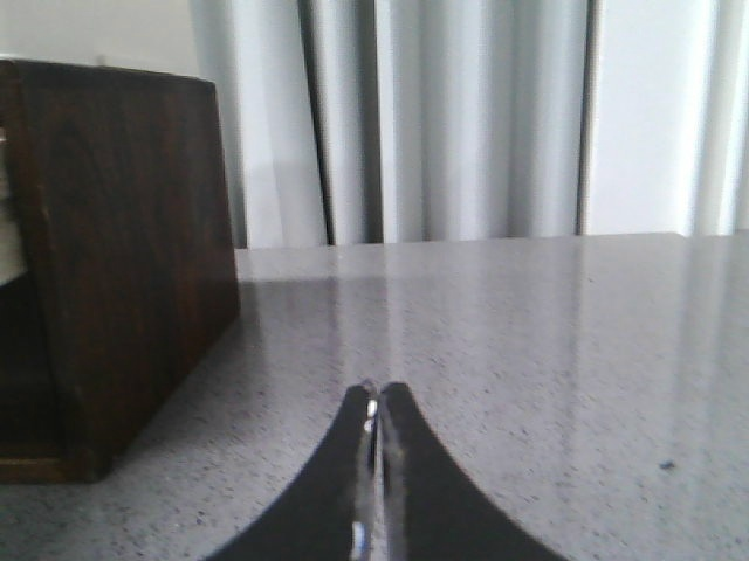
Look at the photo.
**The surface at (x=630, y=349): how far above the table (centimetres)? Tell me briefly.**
It's 0 centimeters up.

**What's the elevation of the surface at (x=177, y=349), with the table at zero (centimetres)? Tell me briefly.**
Its height is 3 centimeters.

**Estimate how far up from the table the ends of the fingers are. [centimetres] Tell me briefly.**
I'd estimate 12 centimeters.

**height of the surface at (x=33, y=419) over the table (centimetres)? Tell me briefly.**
It's 4 centimeters up.

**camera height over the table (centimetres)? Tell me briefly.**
It's 18 centimeters up.

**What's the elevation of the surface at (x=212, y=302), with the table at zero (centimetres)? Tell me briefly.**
Its height is 4 centimeters.

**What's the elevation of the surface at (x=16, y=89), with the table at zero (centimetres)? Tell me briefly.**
It's 20 centimeters up.

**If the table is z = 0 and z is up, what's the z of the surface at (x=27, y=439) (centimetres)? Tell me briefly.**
It's 3 centimeters up.

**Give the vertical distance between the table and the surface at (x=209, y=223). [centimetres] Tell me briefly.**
It's 10 centimeters up.

